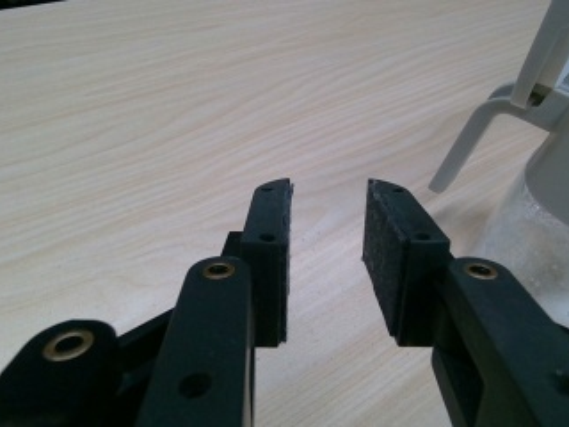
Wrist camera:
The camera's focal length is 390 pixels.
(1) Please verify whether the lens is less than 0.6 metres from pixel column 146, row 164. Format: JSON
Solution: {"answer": true}
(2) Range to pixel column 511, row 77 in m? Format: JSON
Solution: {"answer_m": 0.345}
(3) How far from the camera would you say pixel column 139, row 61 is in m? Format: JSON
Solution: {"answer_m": 0.334}
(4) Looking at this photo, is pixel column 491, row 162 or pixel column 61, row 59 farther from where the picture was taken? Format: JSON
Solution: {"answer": "pixel column 61, row 59"}
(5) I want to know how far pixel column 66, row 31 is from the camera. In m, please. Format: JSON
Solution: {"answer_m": 0.361}
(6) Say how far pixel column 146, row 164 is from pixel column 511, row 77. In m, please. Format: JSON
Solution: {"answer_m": 0.327}
